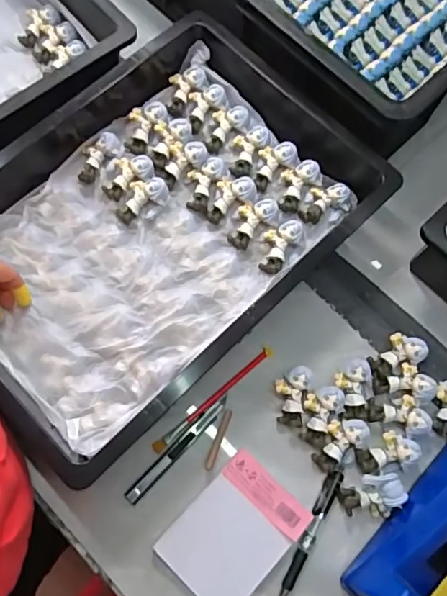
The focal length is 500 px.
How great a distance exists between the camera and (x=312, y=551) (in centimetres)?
48.7

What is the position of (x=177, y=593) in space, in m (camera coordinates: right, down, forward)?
(-0.044, 0.283, 0.465)

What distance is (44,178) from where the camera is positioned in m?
0.567

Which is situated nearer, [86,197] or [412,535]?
[412,535]

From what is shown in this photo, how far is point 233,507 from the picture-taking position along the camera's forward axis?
48.9cm

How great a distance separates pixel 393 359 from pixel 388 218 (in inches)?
7.02

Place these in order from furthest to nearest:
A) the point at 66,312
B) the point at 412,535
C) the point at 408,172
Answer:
1. the point at 408,172
2. the point at 66,312
3. the point at 412,535

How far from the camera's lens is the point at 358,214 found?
513mm

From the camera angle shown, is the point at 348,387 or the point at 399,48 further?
the point at 399,48

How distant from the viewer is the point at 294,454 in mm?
521

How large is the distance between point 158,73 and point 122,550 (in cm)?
53.5

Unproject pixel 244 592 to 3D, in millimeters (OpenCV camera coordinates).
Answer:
(19, 277, 461)

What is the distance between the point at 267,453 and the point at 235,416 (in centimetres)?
5.1

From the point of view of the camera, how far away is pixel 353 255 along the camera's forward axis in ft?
2.087

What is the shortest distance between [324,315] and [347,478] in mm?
174

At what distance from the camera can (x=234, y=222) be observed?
558 millimetres

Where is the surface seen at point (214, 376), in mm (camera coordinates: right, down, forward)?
(-10, 83, 528)

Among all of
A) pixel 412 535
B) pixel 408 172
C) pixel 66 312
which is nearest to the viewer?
pixel 412 535

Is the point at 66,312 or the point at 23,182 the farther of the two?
the point at 23,182

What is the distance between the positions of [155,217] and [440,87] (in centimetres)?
31.5

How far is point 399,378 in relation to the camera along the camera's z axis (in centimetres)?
53.6

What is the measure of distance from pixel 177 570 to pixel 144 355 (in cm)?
20.7

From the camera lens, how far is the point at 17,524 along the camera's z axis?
1.293 ft
